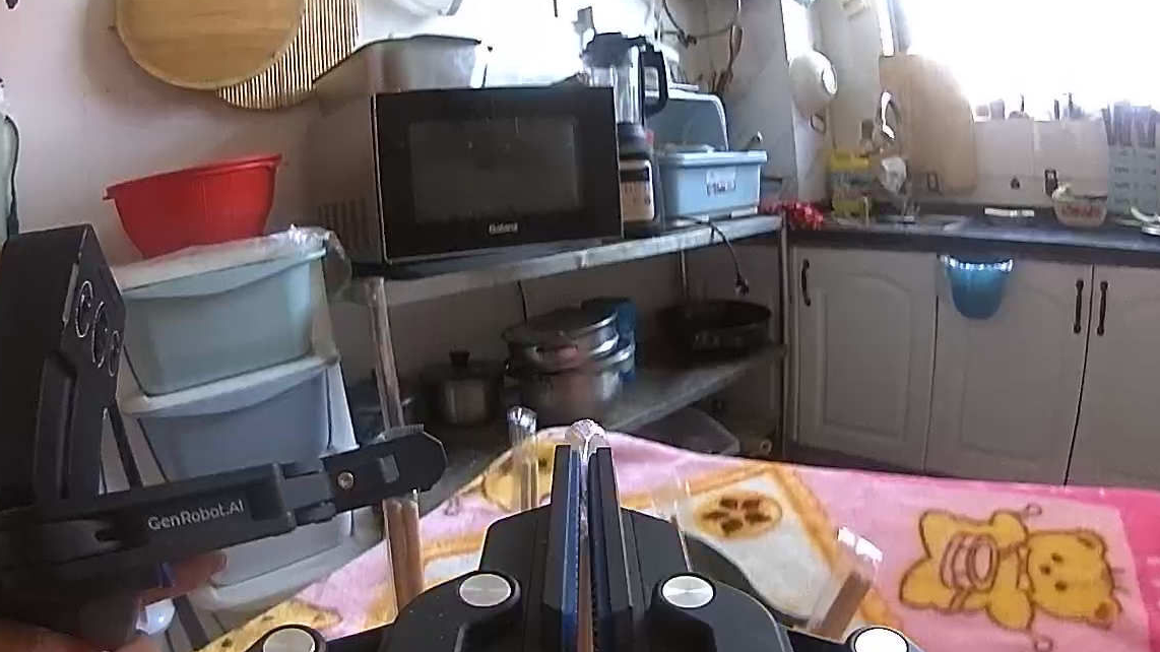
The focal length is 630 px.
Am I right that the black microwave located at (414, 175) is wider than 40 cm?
no
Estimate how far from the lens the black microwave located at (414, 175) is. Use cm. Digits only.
89
